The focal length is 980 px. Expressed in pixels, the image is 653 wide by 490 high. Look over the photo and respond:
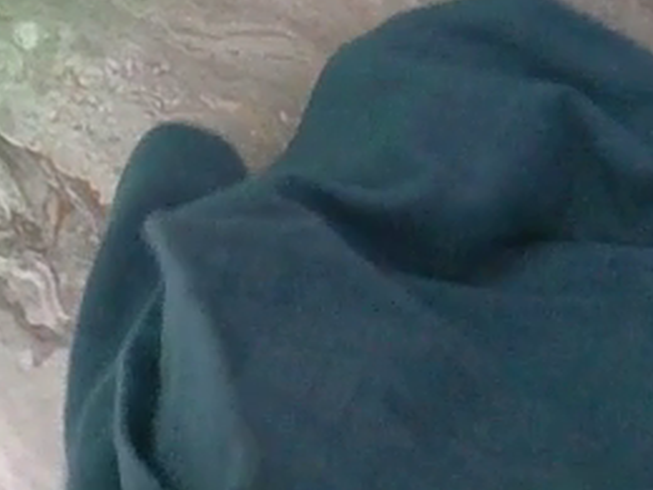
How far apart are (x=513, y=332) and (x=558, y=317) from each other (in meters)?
0.011

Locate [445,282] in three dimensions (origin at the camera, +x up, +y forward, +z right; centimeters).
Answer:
(-0.8, 22.7, 2.6)

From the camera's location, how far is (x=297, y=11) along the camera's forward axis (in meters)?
0.296

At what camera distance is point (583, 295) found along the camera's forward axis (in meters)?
0.226

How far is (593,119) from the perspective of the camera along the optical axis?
0.236 metres

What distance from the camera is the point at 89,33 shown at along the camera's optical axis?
32.4cm

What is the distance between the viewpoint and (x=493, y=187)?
0.748 ft

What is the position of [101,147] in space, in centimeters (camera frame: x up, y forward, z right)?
(3.3, 32.4, -7.6)

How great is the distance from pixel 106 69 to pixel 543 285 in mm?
168

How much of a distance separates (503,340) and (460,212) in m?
0.030

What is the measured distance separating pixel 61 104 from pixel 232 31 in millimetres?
69

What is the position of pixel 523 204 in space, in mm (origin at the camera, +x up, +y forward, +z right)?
(9, 231, 44)

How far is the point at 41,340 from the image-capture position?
33.7 centimetres

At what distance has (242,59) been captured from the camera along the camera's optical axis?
11.95 inches

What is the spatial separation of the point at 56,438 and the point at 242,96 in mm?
137

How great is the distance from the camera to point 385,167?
0.747 feet

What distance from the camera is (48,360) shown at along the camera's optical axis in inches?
13.25
